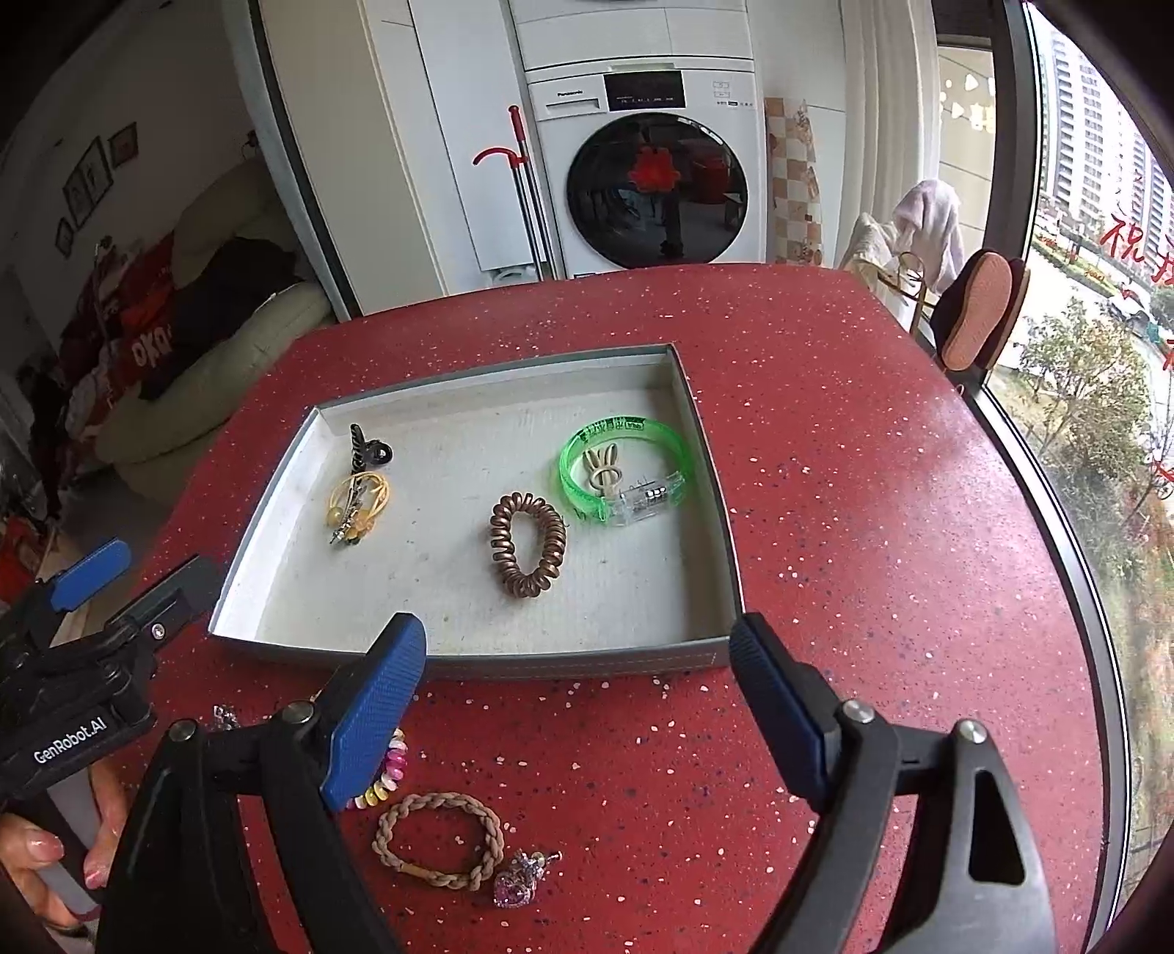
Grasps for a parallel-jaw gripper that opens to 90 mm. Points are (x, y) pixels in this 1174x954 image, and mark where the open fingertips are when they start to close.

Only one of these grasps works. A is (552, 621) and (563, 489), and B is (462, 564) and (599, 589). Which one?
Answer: B

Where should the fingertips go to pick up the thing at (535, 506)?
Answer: [[478, 566], [586, 531]]

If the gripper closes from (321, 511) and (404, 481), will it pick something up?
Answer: Yes

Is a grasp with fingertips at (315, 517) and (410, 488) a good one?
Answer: Yes

